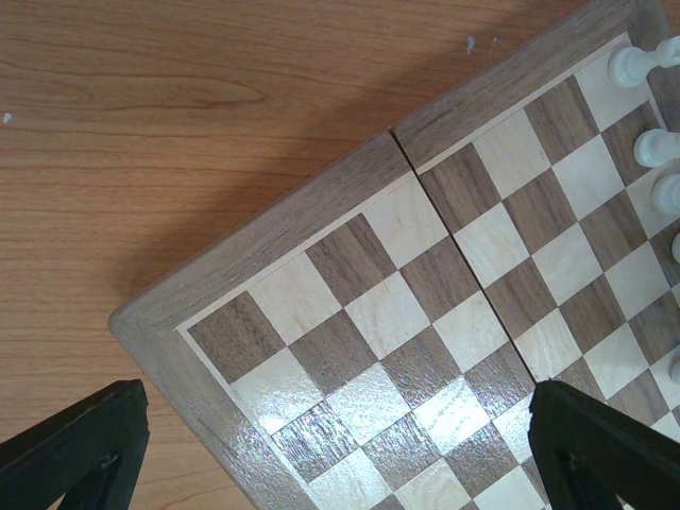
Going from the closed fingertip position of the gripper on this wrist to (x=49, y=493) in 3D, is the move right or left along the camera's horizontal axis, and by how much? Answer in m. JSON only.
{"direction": "left", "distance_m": 0.046}

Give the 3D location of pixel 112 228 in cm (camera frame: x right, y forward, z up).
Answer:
(-10.1, 18.7, 1.3)

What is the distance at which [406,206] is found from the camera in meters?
0.182

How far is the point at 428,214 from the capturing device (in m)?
0.184

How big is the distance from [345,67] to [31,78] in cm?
13.6

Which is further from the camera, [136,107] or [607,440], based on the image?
[136,107]

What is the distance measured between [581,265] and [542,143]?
0.205ft

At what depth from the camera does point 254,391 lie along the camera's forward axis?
0.181 metres

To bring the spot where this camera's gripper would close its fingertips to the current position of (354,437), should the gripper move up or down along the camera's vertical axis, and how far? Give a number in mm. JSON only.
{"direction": "down", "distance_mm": 49}

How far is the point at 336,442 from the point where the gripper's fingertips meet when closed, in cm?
10.9

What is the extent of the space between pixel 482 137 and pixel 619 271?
100 millimetres

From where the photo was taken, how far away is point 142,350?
171mm

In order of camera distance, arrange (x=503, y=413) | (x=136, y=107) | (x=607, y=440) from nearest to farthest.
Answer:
1. (x=607, y=440)
2. (x=136, y=107)
3. (x=503, y=413)

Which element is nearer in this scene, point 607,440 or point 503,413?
point 607,440

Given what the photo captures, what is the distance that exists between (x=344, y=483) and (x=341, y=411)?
0.121ft

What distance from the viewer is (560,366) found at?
20.6 cm

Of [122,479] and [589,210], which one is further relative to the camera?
[589,210]

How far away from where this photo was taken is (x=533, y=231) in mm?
195

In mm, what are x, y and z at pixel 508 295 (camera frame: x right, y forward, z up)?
(82, 196, -18)

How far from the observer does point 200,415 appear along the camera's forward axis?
17.9 cm

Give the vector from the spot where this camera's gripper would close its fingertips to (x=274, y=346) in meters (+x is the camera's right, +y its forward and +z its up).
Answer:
(-0.027, 0.085, -0.004)

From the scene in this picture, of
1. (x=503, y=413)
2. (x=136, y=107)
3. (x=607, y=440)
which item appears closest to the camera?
(x=607, y=440)

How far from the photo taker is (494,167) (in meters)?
0.187

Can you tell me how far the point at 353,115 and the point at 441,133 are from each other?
44mm

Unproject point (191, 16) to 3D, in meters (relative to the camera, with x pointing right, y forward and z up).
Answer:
(-0.063, 0.181, 0.106)

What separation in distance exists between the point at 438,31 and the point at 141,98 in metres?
0.142

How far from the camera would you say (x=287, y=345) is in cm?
18.1
